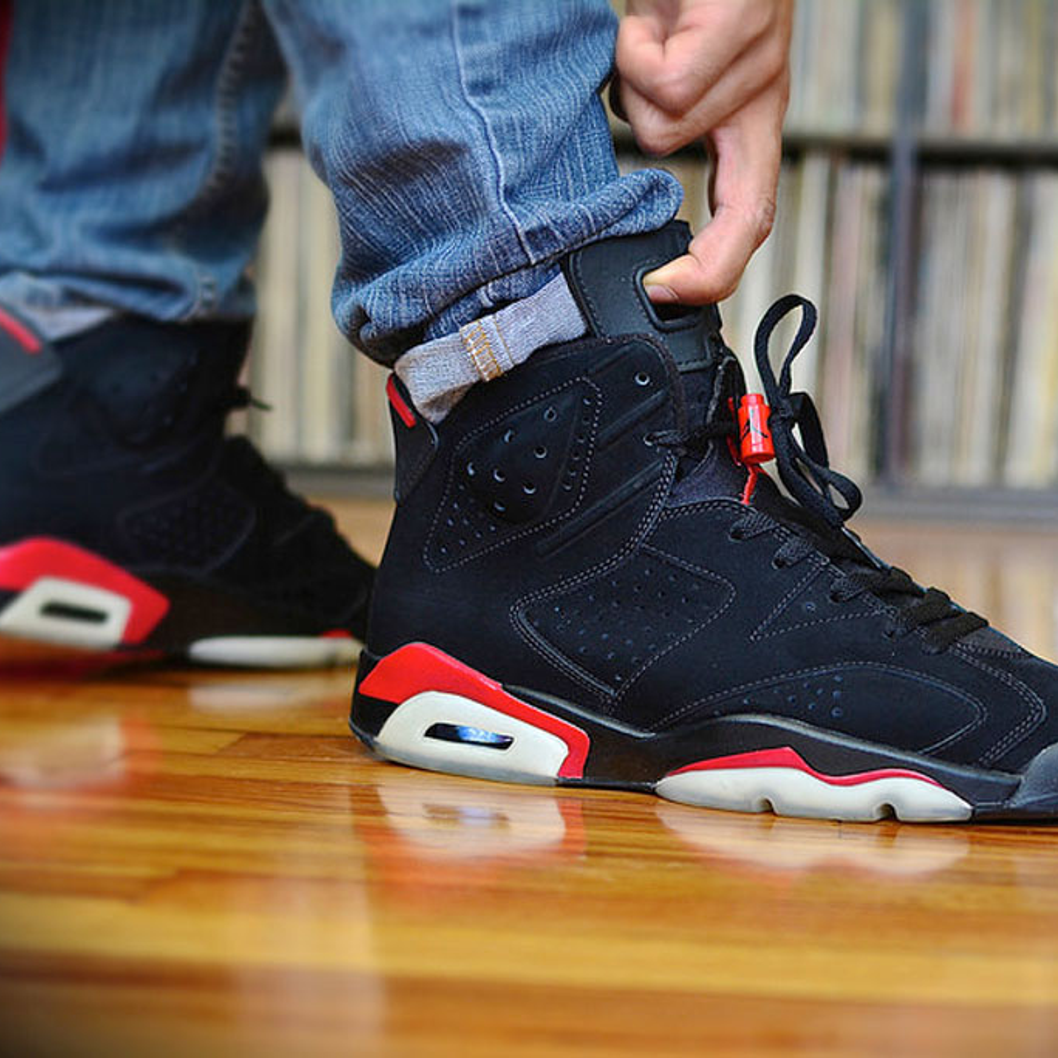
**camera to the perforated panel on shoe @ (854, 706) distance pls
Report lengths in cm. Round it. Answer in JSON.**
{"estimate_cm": 79}

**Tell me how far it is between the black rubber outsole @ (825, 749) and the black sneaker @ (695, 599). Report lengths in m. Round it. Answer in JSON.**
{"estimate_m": 0.08}

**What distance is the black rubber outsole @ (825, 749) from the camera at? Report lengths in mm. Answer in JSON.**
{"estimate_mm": 785}

